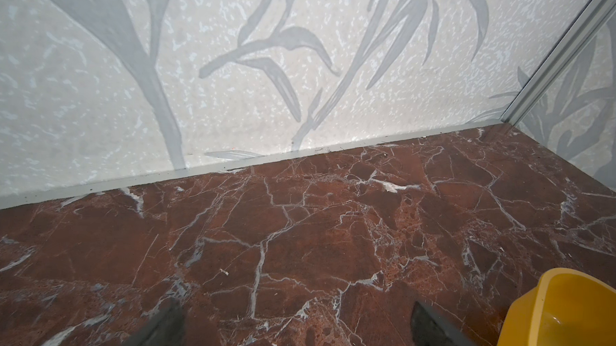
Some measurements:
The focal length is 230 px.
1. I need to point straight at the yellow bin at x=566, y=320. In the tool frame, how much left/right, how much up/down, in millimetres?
The sideways and vertical offset from the gripper's axis to the yellow bin at x=566, y=320 is 305 mm right and 157 mm down.
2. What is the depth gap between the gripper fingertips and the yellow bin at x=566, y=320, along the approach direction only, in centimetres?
10.2 cm.
